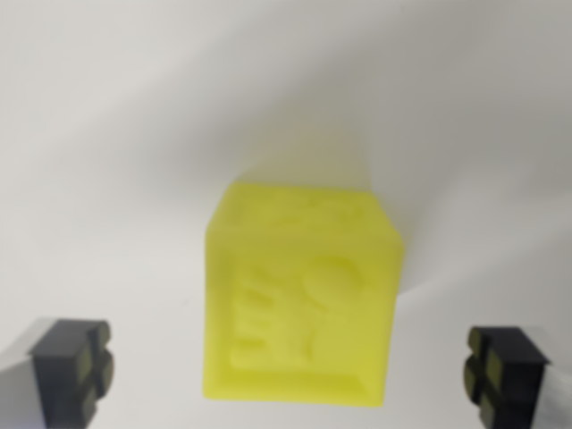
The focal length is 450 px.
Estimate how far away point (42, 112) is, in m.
0.162
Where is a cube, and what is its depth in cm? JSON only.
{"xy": [305, 259], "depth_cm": 12.1}
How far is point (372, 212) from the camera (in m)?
0.147
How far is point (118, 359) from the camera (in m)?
0.189
